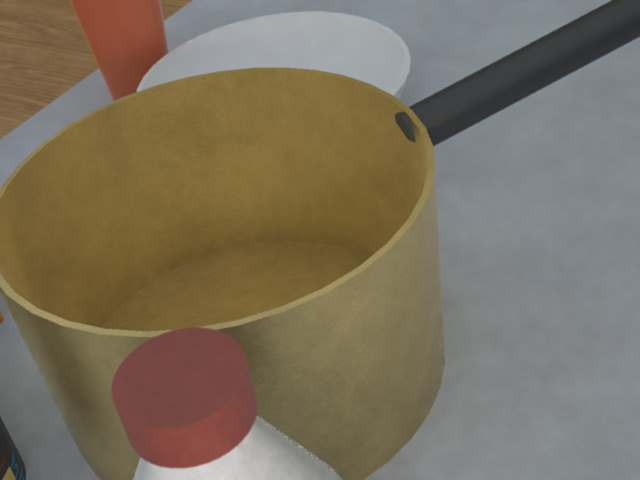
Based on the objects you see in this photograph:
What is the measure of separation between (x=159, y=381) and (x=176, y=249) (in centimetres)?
35.2

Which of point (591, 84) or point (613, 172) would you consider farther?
point (591, 84)

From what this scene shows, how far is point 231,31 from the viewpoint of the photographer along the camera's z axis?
712 millimetres

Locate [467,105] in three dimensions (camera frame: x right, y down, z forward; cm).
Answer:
(6.8, -6.2, 44.9)

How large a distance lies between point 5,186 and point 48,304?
6.6 cm

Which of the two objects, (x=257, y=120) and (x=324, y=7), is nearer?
(x=257, y=120)

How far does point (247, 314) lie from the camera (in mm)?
523

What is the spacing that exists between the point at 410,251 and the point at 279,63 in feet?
1.183

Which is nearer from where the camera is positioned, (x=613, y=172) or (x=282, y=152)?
(x=282, y=152)

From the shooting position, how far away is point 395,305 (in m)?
0.391

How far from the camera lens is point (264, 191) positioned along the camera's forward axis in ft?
1.801

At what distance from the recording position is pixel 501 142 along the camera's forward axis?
62.5 centimetres

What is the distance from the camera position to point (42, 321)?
0.372 meters

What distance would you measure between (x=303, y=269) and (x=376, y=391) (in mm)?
151

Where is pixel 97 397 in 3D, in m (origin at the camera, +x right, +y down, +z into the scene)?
(-0.089, 0.063, 0.389)

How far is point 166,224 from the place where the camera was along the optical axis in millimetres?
547

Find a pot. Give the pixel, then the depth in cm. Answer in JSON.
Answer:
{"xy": [257, 237], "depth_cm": 56.9}

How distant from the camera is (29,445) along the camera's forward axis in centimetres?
47.6
